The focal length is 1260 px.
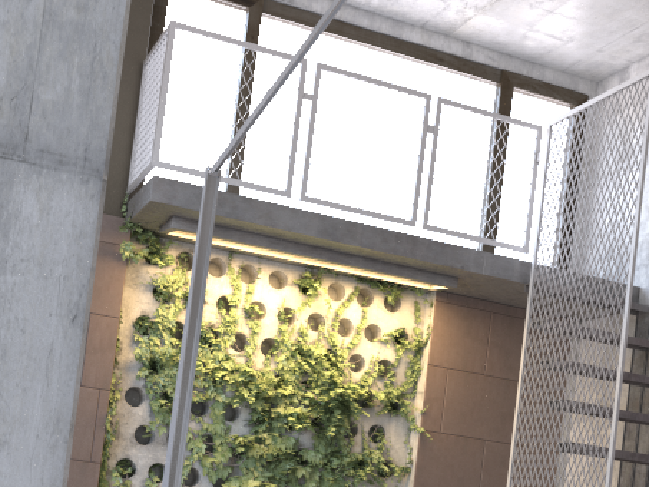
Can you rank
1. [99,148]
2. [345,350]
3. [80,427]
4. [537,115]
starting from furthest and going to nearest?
[537,115] → [345,350] → [80,427] → [99,148]

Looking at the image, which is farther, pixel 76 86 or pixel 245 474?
pixel 245 474

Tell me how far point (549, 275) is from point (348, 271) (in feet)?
4.79

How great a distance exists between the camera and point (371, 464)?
940cm

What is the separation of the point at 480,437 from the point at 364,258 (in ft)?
5.81

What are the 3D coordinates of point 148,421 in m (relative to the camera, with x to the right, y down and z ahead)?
(-1.24, 1.26, 8.98)

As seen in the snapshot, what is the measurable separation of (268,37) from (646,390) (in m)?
3.80

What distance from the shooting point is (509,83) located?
1040cm

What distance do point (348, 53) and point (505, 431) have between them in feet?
10.2

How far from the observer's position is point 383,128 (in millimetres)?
9999

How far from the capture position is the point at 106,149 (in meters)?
1.82

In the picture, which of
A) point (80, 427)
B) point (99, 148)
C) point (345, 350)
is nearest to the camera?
point (99, 148)

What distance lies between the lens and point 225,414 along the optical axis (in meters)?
9.37

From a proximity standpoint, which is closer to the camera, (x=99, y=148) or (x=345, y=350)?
(x=99, y=148)

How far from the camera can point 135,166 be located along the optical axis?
902cm

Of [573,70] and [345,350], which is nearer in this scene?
[345,350]

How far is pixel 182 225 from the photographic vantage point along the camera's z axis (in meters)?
8.57

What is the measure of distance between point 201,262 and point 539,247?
369 centimetres

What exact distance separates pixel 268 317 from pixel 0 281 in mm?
7690

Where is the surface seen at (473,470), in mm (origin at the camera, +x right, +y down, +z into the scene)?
(1133, 1728, 9537)

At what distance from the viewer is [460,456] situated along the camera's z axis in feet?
31.2

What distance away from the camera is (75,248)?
178 cm

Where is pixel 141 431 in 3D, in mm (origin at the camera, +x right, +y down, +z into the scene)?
(-1316, 1351, 9152)
